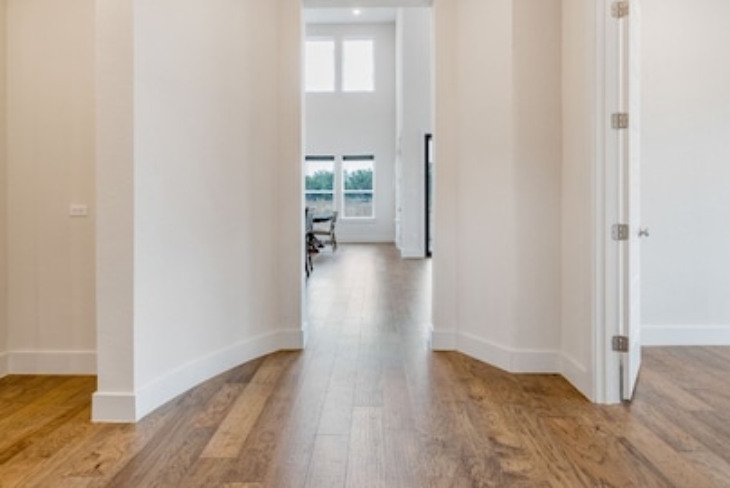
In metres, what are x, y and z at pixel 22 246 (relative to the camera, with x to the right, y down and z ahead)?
(-2.13, 0.01, 3.28)

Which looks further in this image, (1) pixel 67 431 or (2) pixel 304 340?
(2) pixel 304 340

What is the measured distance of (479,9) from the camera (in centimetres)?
346

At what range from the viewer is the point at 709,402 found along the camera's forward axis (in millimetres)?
2916

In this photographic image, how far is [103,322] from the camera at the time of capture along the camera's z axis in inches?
104

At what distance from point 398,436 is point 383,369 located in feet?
3.02

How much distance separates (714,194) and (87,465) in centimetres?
421

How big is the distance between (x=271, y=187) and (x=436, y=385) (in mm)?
1738

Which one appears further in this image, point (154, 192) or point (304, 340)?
point (304, 340)

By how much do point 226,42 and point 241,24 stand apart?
21 centimetres

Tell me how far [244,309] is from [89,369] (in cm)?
100

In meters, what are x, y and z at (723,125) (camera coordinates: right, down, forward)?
(2.61, -0.87, 3.80)

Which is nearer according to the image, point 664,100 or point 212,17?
point 212,17

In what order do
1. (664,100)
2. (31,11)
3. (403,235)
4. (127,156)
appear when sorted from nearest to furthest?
(127,156) → (31,11) → (664,100) → (403,235)

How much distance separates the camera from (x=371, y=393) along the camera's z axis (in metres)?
3.02

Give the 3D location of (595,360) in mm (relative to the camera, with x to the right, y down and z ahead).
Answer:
(1230, 612, 2897)

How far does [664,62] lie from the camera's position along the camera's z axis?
3.77 meters

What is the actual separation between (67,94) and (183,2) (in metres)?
0.96

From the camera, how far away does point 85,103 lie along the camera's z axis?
317cm

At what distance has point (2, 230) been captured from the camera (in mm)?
3243

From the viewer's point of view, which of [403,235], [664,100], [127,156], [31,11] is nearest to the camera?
[127,156]

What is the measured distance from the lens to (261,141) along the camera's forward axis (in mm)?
3610

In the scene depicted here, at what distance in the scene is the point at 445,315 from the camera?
3.85 m
